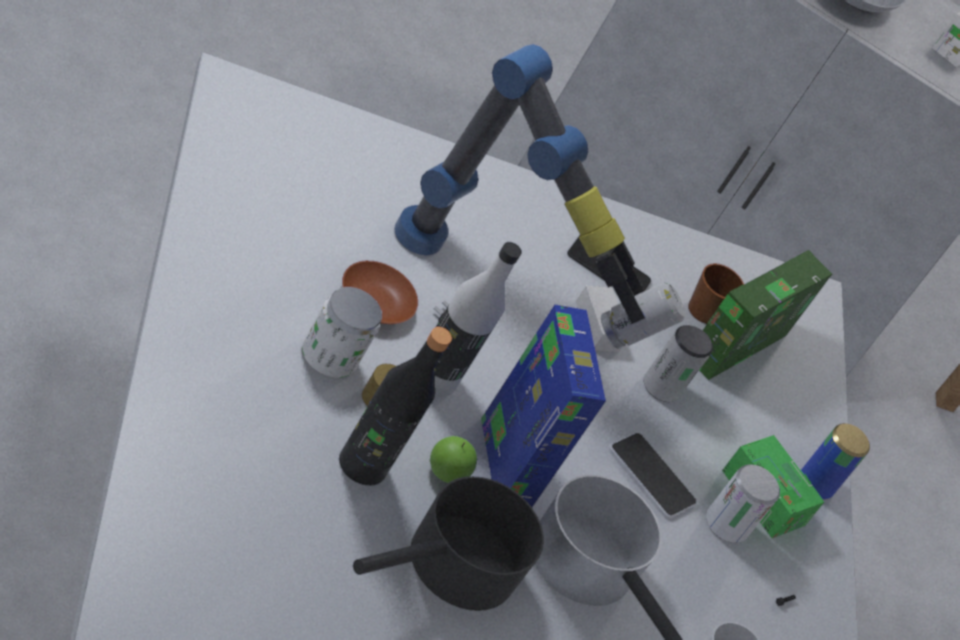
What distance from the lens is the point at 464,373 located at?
3921mm

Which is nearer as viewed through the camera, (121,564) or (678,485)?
(121,564)

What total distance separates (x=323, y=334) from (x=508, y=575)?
47.0cm

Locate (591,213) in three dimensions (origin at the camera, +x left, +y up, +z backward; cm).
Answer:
(-16.6, 15.8, -386.9)

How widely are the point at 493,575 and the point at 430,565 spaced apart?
9.7cm

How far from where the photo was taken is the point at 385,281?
4.043 metres

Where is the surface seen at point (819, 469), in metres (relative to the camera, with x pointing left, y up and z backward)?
(-0.534, -0.235, -4.091)

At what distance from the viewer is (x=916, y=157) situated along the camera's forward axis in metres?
5.177

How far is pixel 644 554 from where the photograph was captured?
383.3 cm

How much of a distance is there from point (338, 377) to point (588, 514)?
0.426m

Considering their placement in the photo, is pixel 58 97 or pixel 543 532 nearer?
pixel 543 532

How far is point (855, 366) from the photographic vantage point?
5.744 meters

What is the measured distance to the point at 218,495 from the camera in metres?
3.645

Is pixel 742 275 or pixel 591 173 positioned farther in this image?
pixel 591 173

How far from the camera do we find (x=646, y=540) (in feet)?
12.588

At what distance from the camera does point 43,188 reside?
5107mm

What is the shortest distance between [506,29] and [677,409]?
2074mm

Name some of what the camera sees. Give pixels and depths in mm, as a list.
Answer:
- can (678, 363): 4067 mm
